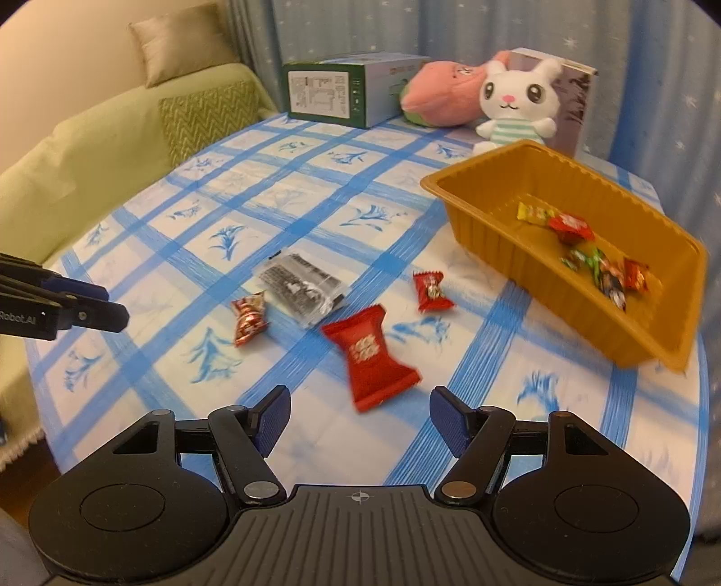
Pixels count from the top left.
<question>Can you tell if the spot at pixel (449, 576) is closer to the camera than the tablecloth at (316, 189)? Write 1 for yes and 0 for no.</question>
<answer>1</answer>
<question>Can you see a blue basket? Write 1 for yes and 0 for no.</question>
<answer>0</answer>
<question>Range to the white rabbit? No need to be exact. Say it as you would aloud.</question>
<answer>thirty-seven centimetres</answer>
